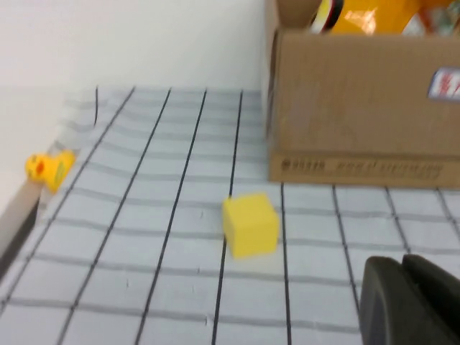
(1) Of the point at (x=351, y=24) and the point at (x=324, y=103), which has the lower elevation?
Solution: It's the point at (x=324, y=103).
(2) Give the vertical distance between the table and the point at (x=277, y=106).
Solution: It's 9.0 cm up.
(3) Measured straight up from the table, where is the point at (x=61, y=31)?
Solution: Its height is 7.9 cm.
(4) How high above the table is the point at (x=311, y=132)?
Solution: Its height is 6.6 cm.
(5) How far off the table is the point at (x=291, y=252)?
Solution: It's 0.0 cm up.
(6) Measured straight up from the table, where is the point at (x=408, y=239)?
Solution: It's 0.0 cm up.
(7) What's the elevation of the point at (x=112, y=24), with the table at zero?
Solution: Its height is 9.0 cm.
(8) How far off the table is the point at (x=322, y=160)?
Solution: Its height is 3.4 cm.
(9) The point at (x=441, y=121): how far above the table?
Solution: Its height is 7.9 cm.
